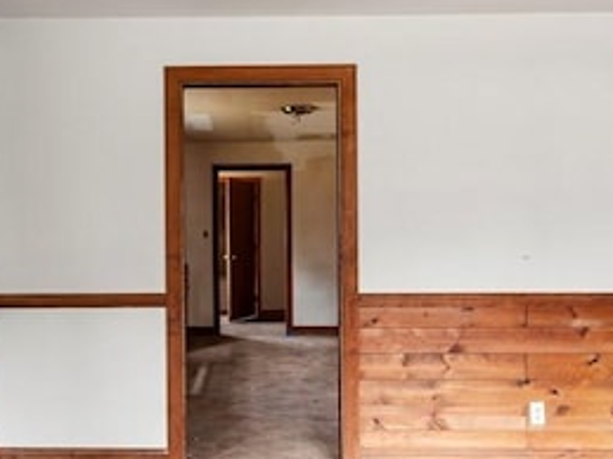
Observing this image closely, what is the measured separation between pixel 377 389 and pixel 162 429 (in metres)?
1.11

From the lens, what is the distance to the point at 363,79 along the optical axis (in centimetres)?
356

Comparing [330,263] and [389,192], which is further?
[330,263]

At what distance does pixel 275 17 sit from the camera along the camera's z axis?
349cm

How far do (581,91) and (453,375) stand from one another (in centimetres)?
158

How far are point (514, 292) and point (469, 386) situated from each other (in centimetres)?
53

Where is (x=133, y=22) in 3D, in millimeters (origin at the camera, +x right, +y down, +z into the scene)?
(-894, -1062, 3436)

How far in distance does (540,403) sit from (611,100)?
61.9 inches

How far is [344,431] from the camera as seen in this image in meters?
3.53

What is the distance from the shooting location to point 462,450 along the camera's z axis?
3.56 m

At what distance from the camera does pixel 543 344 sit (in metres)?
3.62

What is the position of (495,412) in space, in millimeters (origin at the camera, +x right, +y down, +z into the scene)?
(928, 917, 3586)

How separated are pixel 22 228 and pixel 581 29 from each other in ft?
9.94

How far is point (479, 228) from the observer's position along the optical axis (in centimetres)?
363

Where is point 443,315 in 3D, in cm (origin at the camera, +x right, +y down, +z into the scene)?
(68, 44, 359)

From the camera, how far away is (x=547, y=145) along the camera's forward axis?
3.66 metres

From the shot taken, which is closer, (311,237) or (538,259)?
(538,259)

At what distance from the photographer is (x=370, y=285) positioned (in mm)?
3568

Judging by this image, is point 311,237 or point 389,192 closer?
point 389,192

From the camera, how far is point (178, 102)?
347 centimetres

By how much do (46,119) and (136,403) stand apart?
5.02 ft
